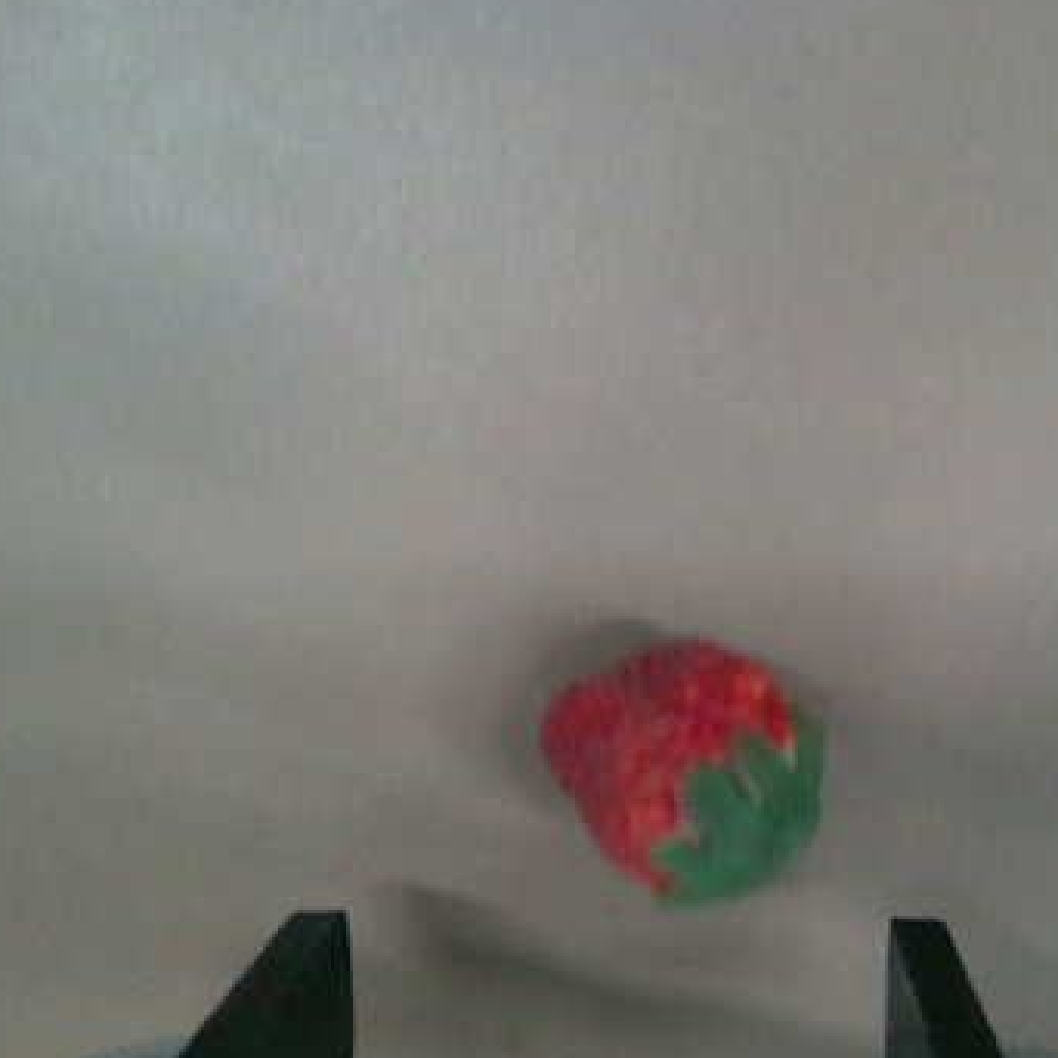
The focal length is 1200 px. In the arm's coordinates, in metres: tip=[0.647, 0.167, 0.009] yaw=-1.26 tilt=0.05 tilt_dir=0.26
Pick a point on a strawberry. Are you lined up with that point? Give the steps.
Strawberry: at (688, 765)
Going straight down, the gripper lands at: (632, 935)
Gap right in the image ≈ 0.008 m
Gap up in the image ≈ 0.032 m
Image right, in the arm's axes = (cos(yaw), sin(yaw)) = (cos(-1.26), sin(-1.26)) = (0.306, -0.952)
Image up, in the arm's axes = (-sin(yaw), cos(yaw)) = (0.952, 0.306)
Move = gap right × image right + gap up × image up = 0.008 × (0.306, -0.952) + 0.032 × (0.952, 0.306) = (0.033, 0.002) m
Goal = tip + move = (0.647, 0.167) + (0.033, 0.002) = (0.680, 0.169) m
Length of the move = √(0.033² + 0.002²) = 0.033 m
Lined up (within 0.02 m)? 0.033 ≥ 0.02, so no
